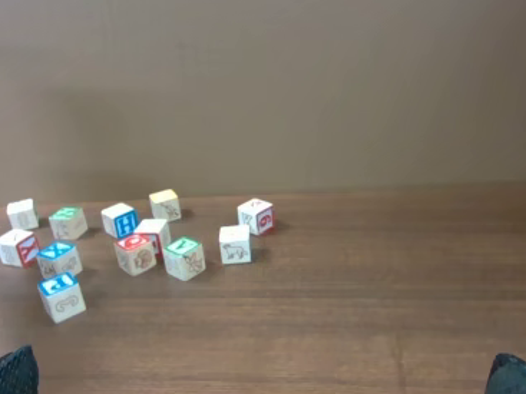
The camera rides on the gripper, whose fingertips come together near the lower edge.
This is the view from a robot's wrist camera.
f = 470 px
**what's the forward distance to the white cube at 60,292 from the fingertips along the tool axis
I need it in centimeters. Use a full sentence.**
Moving straight along its axis, the tool tip reaches the level of the white cube at 60,292 after 27cm.

**What lateral offset do the fingertips have to make up to be aligned with the white cube at 60,292? I need it in centimeters. Use a full sentence.**
Compared with the fingertips, the white cube at 60,292 sits off to the side by 18cm left.

**I need the approach-axis distance from the fingertips to the blue-bordered cube at 58,257. I need it in centimeters. Use a full sentence.**
In the pointing direction, the distance still to close between the jaws and the blue-bordered cube at 58,257 is 33cm.

